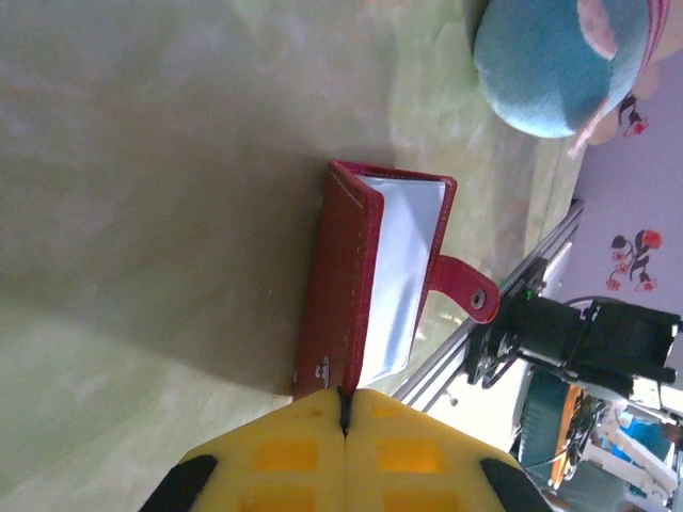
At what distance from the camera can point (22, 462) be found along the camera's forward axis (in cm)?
10.0

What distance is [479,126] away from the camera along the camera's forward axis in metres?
0.249

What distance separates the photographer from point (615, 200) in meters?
0.634

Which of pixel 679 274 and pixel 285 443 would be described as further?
pixel 679 274

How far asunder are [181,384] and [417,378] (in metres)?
0.211

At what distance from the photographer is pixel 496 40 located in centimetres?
19.1

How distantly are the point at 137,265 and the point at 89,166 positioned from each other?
0.090 ft

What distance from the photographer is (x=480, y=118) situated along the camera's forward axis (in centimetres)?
24.7

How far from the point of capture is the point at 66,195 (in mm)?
90

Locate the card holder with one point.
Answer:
[347, 267]

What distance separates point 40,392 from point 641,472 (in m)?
1.475

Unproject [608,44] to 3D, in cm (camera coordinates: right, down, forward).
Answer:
(10.4, -8.3, 16.2)

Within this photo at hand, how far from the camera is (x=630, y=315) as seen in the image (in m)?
0.376

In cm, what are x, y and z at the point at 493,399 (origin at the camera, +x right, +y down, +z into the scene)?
(20.9, 19.7, 57.2)

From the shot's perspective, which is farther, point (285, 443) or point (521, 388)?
point (521, 388)

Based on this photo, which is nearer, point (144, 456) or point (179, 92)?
point (179, 92)

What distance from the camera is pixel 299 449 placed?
7.0cm

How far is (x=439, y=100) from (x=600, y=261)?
61.3 centimetres
